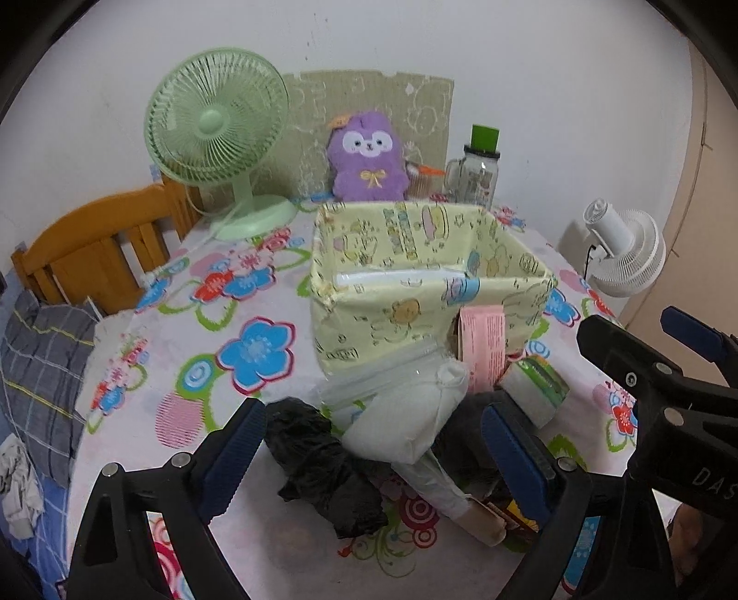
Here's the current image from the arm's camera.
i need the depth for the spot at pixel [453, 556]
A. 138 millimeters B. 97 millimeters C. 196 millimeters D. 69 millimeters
A

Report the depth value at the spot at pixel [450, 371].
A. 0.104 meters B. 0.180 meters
B

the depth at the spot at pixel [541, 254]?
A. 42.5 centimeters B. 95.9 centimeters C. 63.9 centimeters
A

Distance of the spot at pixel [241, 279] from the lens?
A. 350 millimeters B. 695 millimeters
A

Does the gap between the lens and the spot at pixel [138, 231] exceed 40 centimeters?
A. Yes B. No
A

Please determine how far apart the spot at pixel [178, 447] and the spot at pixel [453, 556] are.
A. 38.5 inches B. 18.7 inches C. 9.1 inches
C

